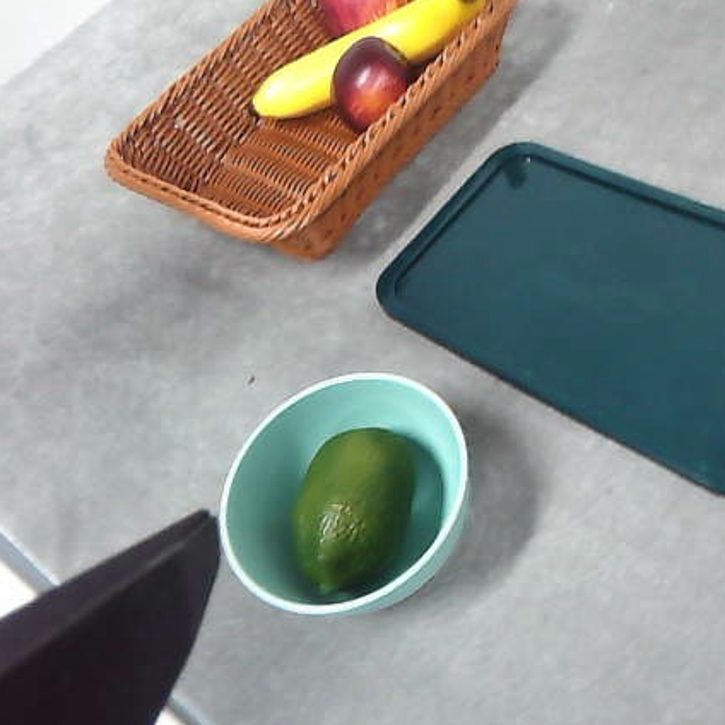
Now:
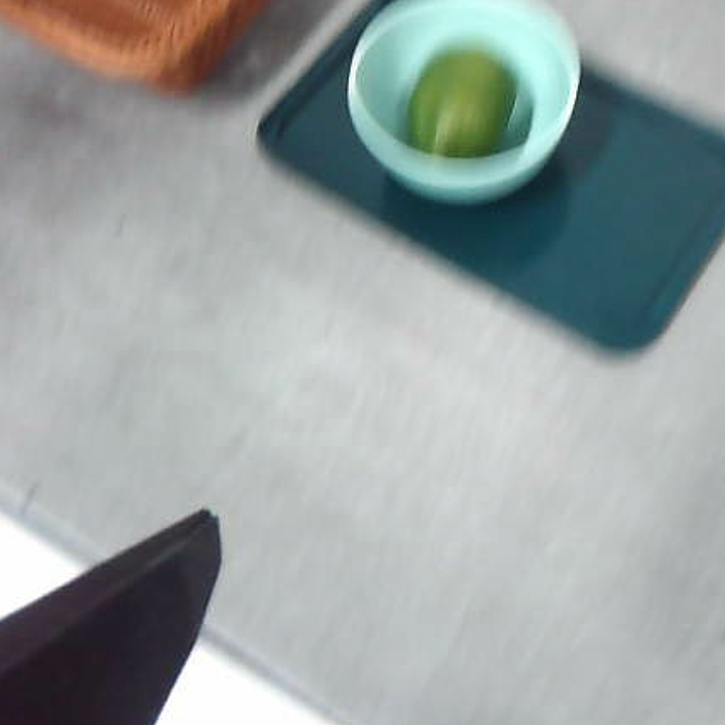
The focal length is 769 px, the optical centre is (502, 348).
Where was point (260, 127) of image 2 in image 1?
[380, 281]
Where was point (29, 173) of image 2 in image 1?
[182, 334]
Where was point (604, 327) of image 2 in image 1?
[718, 459]
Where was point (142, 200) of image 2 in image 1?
[273, 353]
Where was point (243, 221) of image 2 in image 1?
[359, 366]
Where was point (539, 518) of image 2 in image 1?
[651, 676]
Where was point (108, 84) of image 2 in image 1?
[254, 255]
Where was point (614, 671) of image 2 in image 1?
out of view
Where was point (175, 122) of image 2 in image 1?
[307, 283]
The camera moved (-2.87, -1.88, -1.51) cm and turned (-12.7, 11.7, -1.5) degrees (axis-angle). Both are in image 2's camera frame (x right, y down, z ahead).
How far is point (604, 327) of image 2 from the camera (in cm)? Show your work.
Same point in image 1: (718, 459)
Lens distortion: small
With the camera's turn undone = (718, 459) rotated by (12.7, -11.7, 1.5) degrees = (553, 290)
Parallax in x = 553 - 604 = -51 px
Pixels from centre = 553 - 502 = 51 px
Depth = (focal length * move right - pixels from centre * move ahead) / parallax = (769 * (-2.87) - 51 * (-1.51)) / (-51) = (-2207.03 - (-77.01)) / (-51) = -2130.02 / (-51) = 41.8 cm
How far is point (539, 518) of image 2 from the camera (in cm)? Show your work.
Same point in image 1: (651, 676)
Lens distortion: small
With the camera's turn undone = (651, 676) rotated by (12.7, -11.7, 1.5) degrees = (481, 487)
Parallax in x = 481 - 539 = -58 px
Pixels from centre = 481 - 502 = -21 px
Depth = (focal length * move right - pixels from centre * move ahead) / parallax = (769 * (-2.87) - (-21) * (-1.51)) / (-58) = (-2207.03 - 31.71) / (-58) = -2238.74 / (-58) = 38.6 cm
